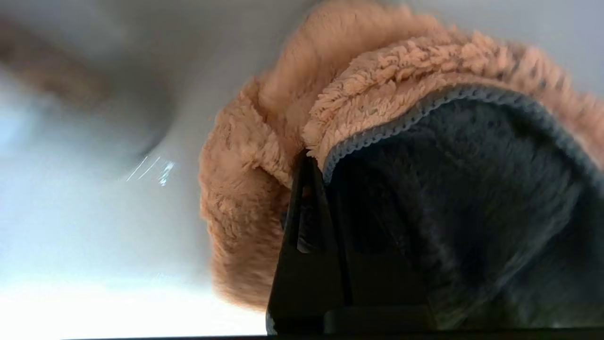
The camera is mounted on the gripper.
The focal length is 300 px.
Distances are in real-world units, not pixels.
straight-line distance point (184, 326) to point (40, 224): 12.3 centimetres.
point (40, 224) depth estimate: 20.6 centimetres.
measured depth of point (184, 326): 22.5 centimetres.
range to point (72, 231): 20.8 centimetres.
